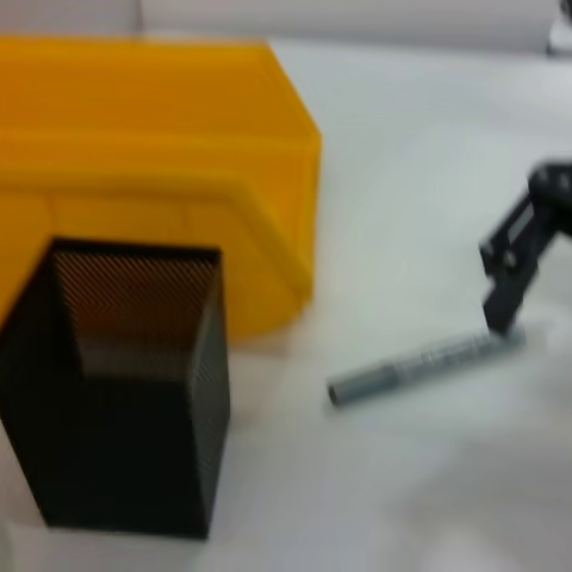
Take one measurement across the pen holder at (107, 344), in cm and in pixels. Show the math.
True size: about 12.3 cm
Edge pixels: (96, 528), (115, 245)
Apparent size = sqrt((115 - 96)^2 + (528 - 245)^2) = 284 px
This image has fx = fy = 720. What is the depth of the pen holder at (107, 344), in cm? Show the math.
Depth = focal length * true size / apparent size = 720 * 12.3 / 284 = 31.2 cm
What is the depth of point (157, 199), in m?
0.331
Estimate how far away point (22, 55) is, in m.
0.426
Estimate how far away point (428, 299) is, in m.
0.432
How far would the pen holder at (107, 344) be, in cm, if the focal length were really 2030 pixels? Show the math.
Depth = focal length * true size / apparent size = 2030 * 12.3 / 284 = 87.9 cm
